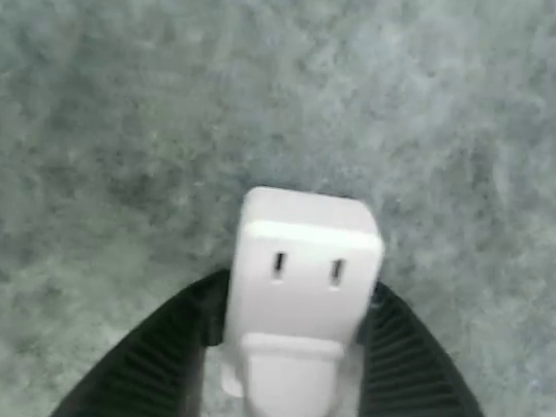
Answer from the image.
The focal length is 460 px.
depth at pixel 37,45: 4 inches
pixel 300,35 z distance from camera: 4 inches
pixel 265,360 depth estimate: 4 inches
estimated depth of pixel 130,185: 4 inches
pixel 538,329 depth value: 5 inches
